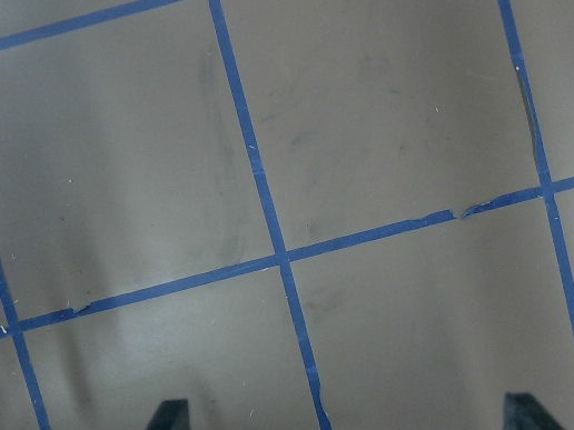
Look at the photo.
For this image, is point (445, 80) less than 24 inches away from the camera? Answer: Yes.
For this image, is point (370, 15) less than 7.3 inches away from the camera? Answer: No.
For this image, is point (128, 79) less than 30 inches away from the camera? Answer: Yes.
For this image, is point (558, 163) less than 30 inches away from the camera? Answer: Yes.
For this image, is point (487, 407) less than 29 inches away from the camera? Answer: Yes.
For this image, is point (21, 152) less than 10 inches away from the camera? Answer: No.
